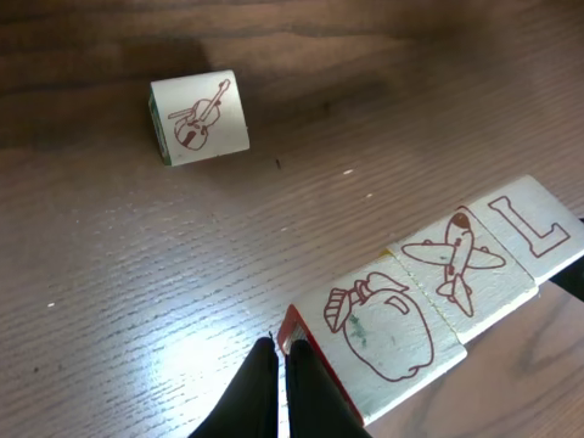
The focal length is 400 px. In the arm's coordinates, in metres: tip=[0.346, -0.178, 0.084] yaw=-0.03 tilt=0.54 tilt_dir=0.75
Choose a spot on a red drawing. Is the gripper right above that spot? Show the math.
Red drawing: pixel (371, 312)
Spot straight below the gripper: (202, 277)
Error right in the image ≈ 0.018 m
Error up in the image ≈ 0.014 m, ignoring height (the point only appears below the landing spot because of the viewpoint)
Image right, in the arm's axes = (cos(yaw), sin(yaw)) = (cos(-0.03), sin(-0.03)) = (1.000, -0.030)
Image up, in the arm's axes = (-sin(yaw), cos(yaw)) = (0.030, 1.000)
Move = error right × image right + error up × image up = 0.018 × (1.000, -0.030) + 0.014 × (0.030, 1.000) = (0.018, 0.013) m
New position = tip + move = (0.346, -0.178) + (0.018, 0.013) = (0.364, -0.165) m
Distance to move = √(0.018² + 0.013²) = 0.022 m
Lined up (within 0.02 m)? 0.022 ≥ 0.02, so no
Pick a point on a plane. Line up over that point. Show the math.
Plane: pixel (455, 254)
Spot straight below the gripper: (202, 277)
Error right in the image ≈ 0.045 m
Error up in the image ≈ 0.024 m
Image right, in the arm's axes = (cos(yaw), sin(yaw)) = (cos(-0.03), sin(-0.03)) = (1.000, -0.030)
Image up, in the arm's axes = (-sin(yaw), cos(yaw)) = (0.030, 1.000)
Move = error right × image right + error up × image up = 0.045 × (1.000, -0.030) + 0.024 × (0.030, 1.000) = (0.046, 0.023) m
New position = tip + move = (0.346, -0.178) + (0.046, 0.023) = (0.392, -0.155) m
Distance to move = √(0.046² + 0.023²) = 0.051 m
Lined up before the move (within 0.02 m)? 0.051 ≥ 0.02, so no
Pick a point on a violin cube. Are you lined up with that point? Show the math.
Violin cube: pixel (196, 108)
Spot straight below the gripper: (202, 277)
Error right in the image ≈ -0.008 m
Error up in the image ≈ 0.069 m
Image right, in the arm's axes = (cos(yaw), sin(yaw)) = (cos(-0.03), sin(-0.03)) = (1.000, -0.030)
Image up, in the arm's axes = (-sin(yaw), cos(yaw)) = (0.030, 1.000)
Move = error right × image right + error up × image up = -0.008 × (1.000, -0.030) + 0.069 × (0.030, 1.000) = (-0.006, 0.069) m
New position = tip + move = (0.346, -0.178) + (-0.006, 0.069) = (0.340, -0.109) m
Distance to move = √((-0.006)² + 0.069²) = 0.069 m
Lined up (within 0.02 m)? 0.069 ≥ 0.02, so no
